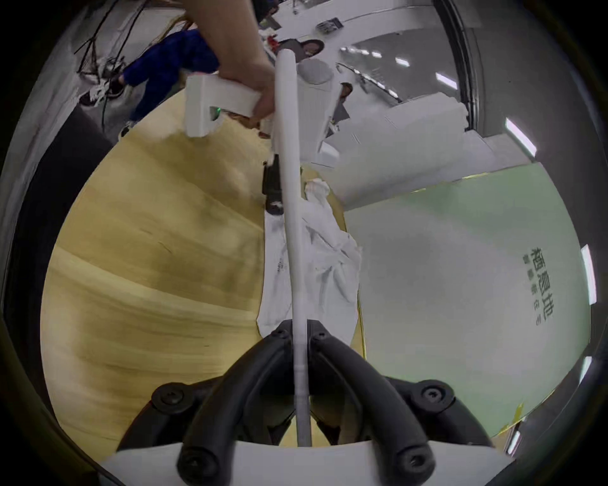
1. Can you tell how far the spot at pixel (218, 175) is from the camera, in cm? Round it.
24
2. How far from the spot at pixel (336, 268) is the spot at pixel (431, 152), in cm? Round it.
61
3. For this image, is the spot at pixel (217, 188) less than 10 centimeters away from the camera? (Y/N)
N
